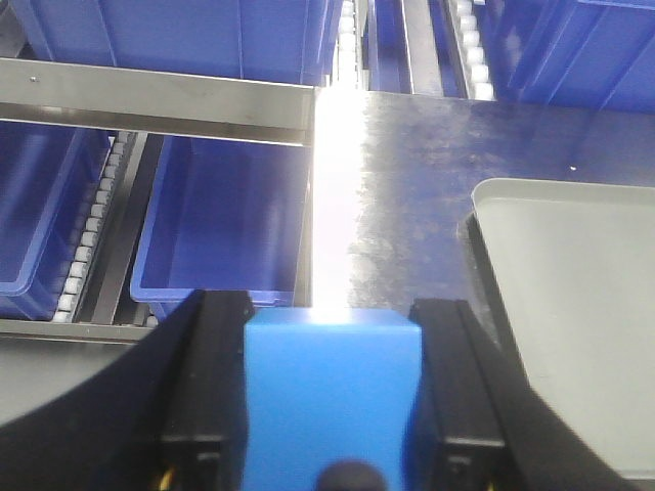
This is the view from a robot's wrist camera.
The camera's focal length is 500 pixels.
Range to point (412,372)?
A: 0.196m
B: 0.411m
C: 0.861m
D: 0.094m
D

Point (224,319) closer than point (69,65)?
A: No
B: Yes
B

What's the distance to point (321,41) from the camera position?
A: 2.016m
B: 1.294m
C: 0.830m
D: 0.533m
D

